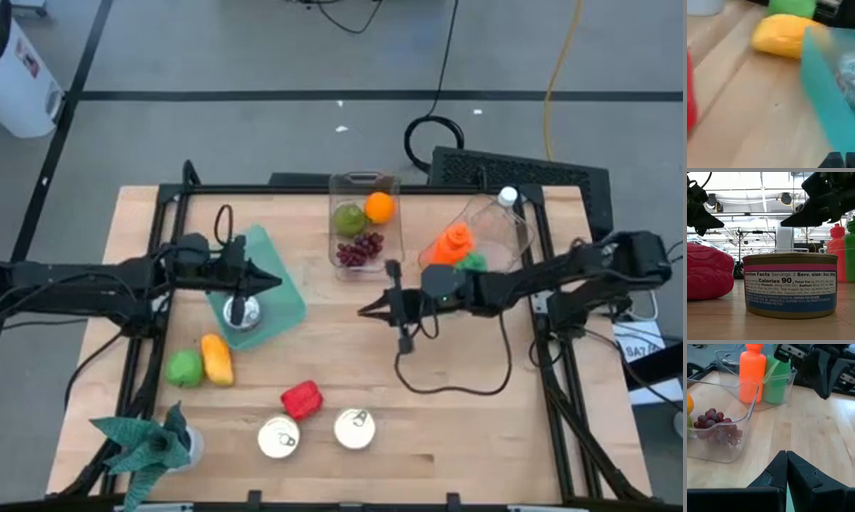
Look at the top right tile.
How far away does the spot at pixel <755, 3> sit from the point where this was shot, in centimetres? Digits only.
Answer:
56.0
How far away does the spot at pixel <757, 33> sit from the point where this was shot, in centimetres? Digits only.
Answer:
41.1
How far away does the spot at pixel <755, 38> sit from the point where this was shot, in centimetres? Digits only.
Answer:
41.0
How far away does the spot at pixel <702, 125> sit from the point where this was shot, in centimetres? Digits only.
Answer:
30.2
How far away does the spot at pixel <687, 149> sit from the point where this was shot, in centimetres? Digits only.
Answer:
27.7
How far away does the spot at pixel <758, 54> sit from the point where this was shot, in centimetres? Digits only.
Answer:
42.5
